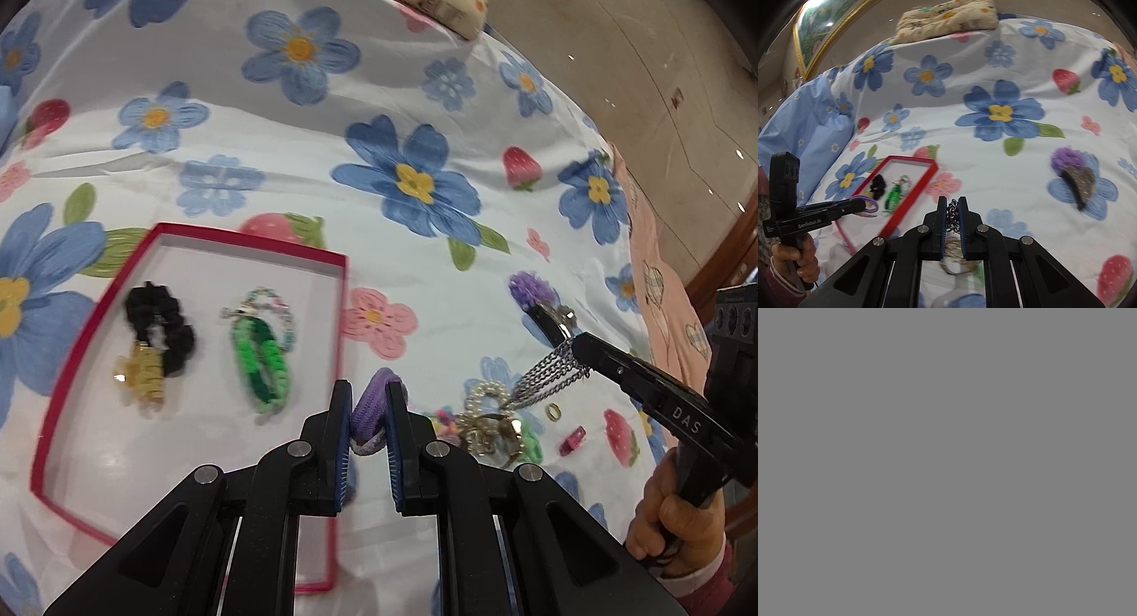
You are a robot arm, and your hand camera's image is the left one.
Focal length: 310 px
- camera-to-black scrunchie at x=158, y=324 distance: 19.7 centimeters.
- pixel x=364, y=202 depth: 39.9 centimeters.
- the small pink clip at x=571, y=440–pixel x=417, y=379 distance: 20.5 centimeters.
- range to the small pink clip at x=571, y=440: 27.5 centimeters.
